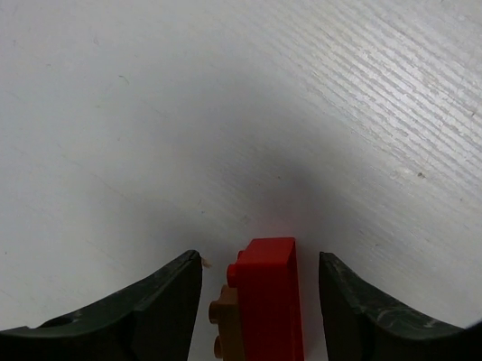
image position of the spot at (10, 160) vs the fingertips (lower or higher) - higher
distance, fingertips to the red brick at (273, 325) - 2.9 centimeters
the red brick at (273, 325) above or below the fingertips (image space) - below
